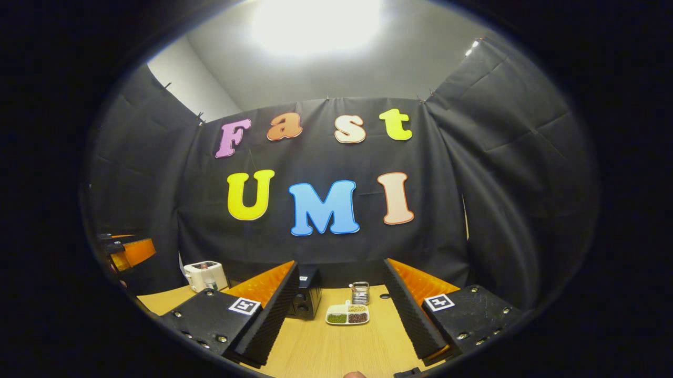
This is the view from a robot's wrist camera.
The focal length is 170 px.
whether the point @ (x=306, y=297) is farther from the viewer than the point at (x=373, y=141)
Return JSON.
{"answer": false}
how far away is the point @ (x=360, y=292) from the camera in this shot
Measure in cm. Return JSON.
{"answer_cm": 52.6}
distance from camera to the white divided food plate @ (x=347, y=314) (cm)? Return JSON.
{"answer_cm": 43.5}
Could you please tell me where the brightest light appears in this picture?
At the top, overhead
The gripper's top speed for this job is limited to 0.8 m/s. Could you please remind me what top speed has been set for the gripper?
0.8 m/s
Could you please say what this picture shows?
A fisheye view shows a two-jawed gripper over a wooden table with a white divided dish on it, in front of black curtains with colourful letters.
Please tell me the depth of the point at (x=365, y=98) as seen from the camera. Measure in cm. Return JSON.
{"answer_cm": 108.8}
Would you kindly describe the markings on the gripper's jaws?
Each side of the gripper has a square black-and-white marker on it.
